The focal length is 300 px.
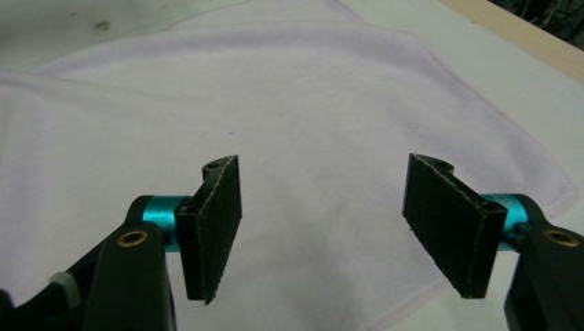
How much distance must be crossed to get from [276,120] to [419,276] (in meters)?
0.15

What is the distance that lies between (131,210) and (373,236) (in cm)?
14.3

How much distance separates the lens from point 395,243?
0.587 ft

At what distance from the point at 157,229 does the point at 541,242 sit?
83 millimetres

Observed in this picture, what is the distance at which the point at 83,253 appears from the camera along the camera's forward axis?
0.611 ft

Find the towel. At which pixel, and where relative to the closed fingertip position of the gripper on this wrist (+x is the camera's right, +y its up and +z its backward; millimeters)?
[276, 97], offset (-22, 64, -142)

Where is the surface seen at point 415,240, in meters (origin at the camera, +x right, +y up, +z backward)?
(0.074, -0.045, -0.179)

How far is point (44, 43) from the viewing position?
32.0 centimetres

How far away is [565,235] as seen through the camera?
6.4cm

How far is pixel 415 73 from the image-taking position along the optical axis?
0.859 feet

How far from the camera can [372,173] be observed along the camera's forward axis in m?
0.21

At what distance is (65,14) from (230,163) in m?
0.40

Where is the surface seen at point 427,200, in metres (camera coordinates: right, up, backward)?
(0.041, -0.011, -0.090)

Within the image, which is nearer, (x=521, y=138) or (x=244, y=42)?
(x=521, y=138)

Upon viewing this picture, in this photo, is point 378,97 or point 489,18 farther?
point 489,18

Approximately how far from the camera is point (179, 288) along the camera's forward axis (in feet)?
0.56

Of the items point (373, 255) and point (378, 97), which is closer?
point (373, 255)

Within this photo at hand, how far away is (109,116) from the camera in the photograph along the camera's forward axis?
25.3 centimetres
